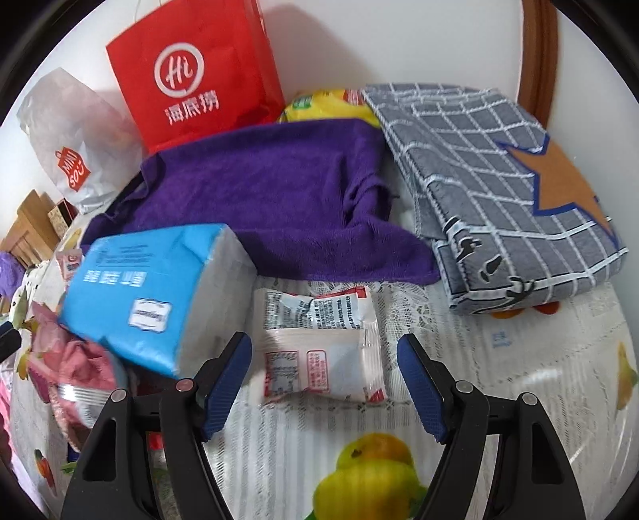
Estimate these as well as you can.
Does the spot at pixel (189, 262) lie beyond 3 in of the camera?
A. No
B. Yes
B.
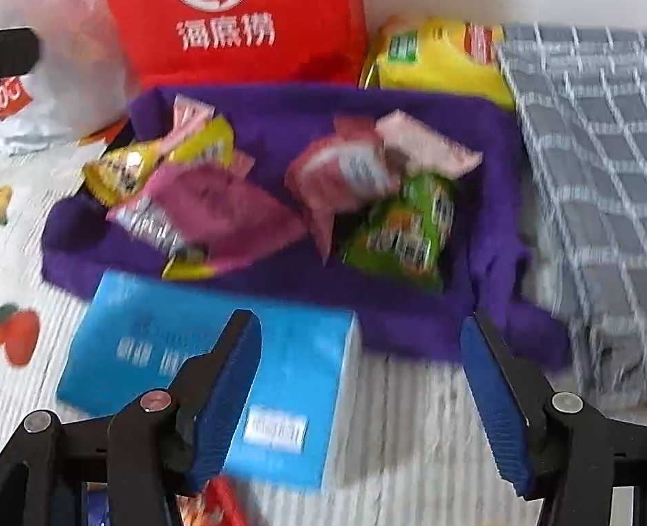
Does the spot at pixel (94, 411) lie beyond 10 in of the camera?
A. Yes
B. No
B.
